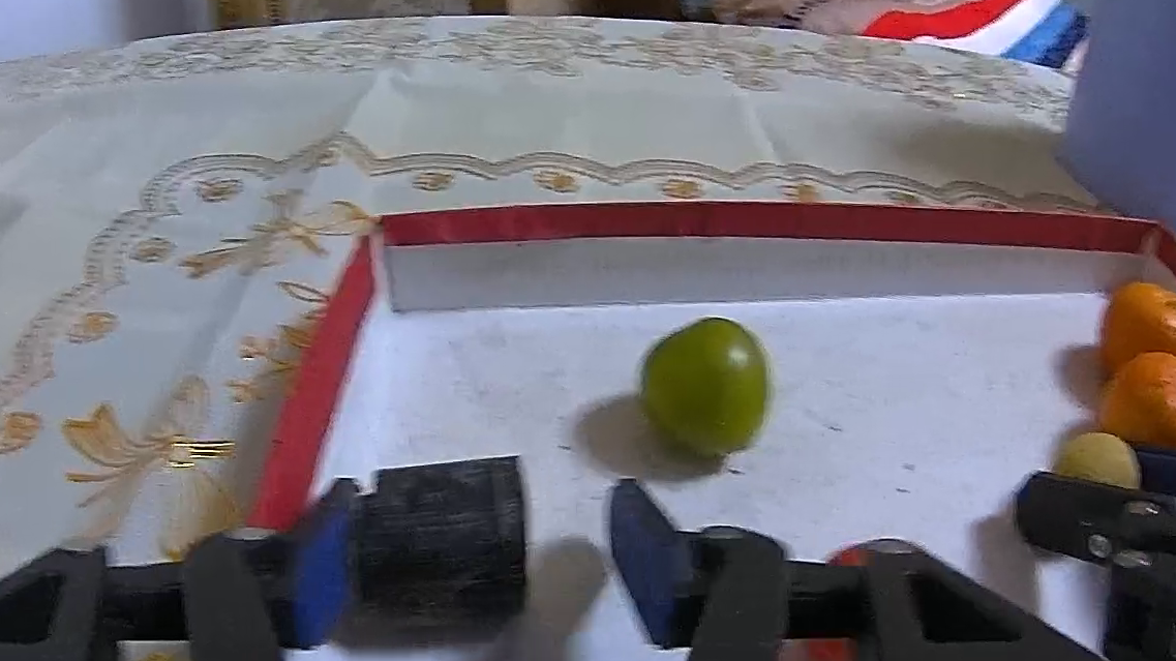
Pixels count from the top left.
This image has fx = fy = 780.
Would the centre of the photo get closer to the small yellow fruit @ 1094,455 if the small yellow fruit @ 1094,455 were nudged slightly rightward?
Answer:
No.
Name the side of the green fruit @ 703,386 where the small yellow fruit @ 1094,455 isn't, right or left.
Answer:
Left.
